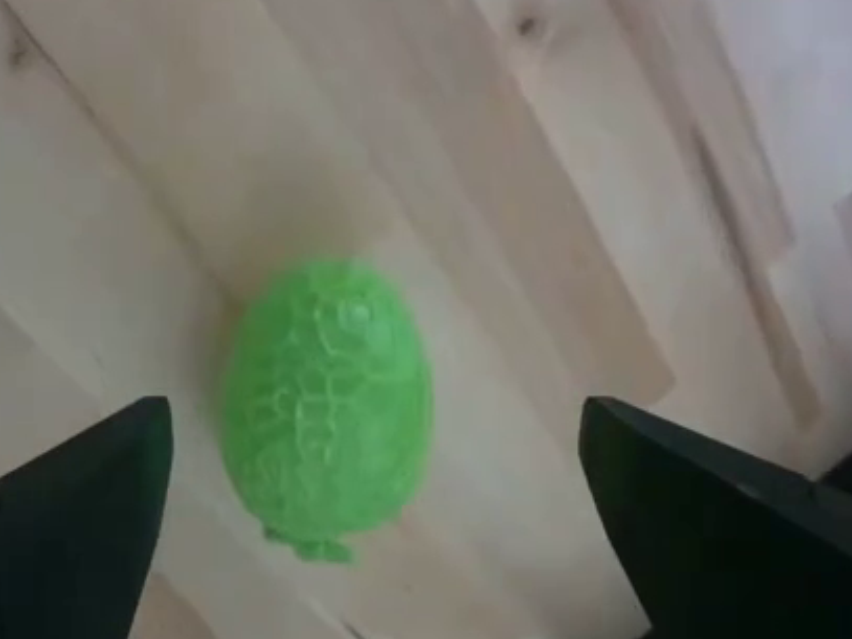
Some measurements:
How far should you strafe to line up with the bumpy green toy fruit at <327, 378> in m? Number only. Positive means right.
-0.011

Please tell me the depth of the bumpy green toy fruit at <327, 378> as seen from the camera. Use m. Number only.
0.141

